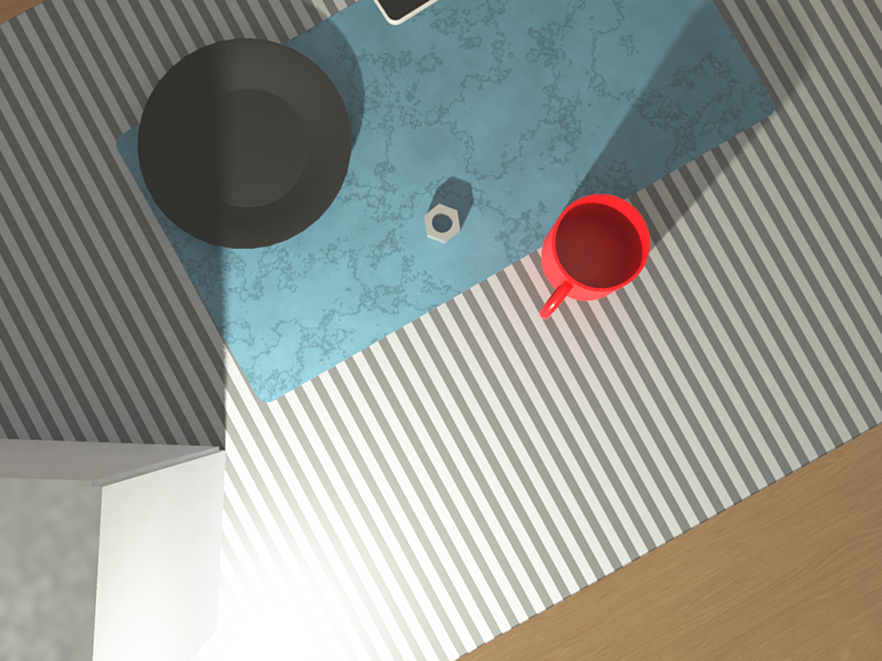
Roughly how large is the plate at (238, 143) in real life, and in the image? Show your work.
True size ≈ 20.5 cm
Edge pixels: (137, 143), (350, 143)
Apparent size = 350 - 137 = 213 px
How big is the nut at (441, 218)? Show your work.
True size ≈ 3.9 cm
Edge pixels: (439, 204), (445, 243)
Apparent size = √((445 - 439)² + (243 - 204)²) = 39 px
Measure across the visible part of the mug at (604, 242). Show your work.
True size ≈ 10.4 cm
Edge pixels: (542, 266), (647, 227)
Apparent size = √((647 - 542)² + (266 - 227)²) = 112 px
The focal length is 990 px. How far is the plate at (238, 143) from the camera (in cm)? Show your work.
Depth = focal length · true size / apparent size = 990 · 20.5 / 213 = 95.3 cm
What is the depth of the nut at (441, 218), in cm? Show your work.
Depth = focal length · true size / apparent size = 990 · 3.9 / 39 = 99.0 cm
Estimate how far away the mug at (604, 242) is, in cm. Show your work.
Depth = focal length · true size / apparent size = 990 · 10.4 / 112 = 91.9 cm
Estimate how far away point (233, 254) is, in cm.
97.0
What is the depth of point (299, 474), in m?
0.958
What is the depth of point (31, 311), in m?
0.967
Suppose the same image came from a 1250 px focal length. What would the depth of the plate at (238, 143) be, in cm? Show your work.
Depth = focal length · true size / apparent size = 1250 · 20.5 / 213 = 120.3 cm
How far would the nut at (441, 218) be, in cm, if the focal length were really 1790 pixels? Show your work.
Depth = focal length · true size / apparent size = 1790 · 3.9 / 39 = 179.0 cm
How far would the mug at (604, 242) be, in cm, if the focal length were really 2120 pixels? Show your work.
Depth = focal length · true size / apparent size = 2120 · 10.4 / 112 = 196.9 cm
